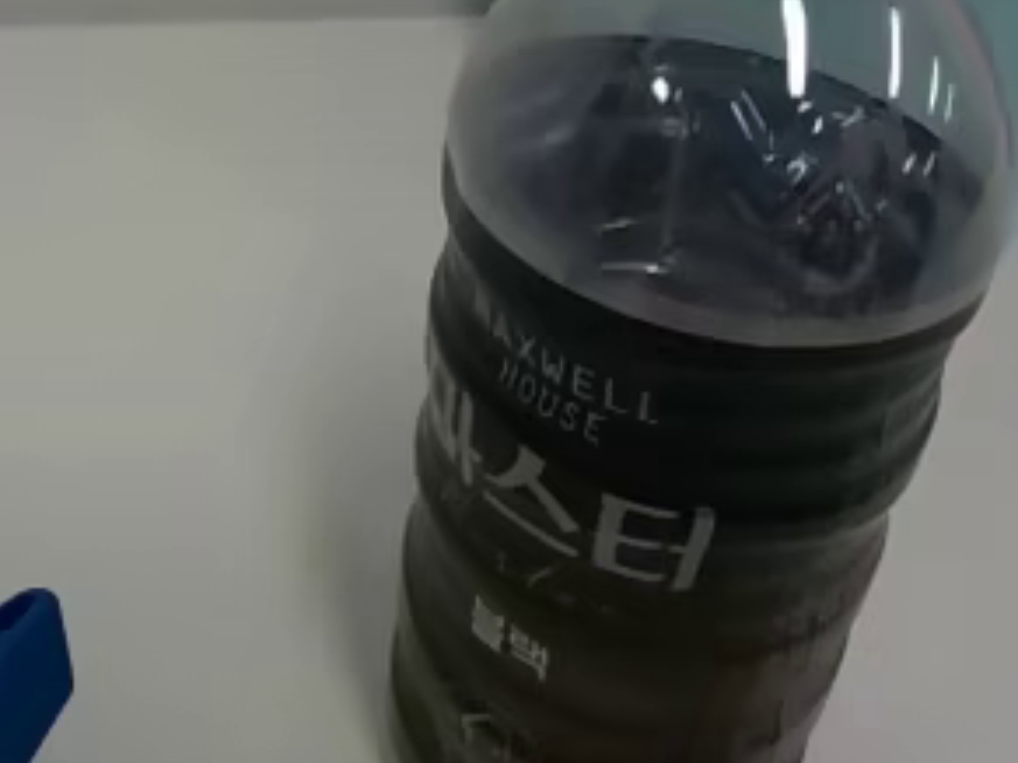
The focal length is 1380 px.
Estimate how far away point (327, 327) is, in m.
0.321
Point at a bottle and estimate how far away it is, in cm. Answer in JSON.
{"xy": [722, 211], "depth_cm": 14.3}
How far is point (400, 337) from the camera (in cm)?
32.1
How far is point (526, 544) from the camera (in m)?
0.170
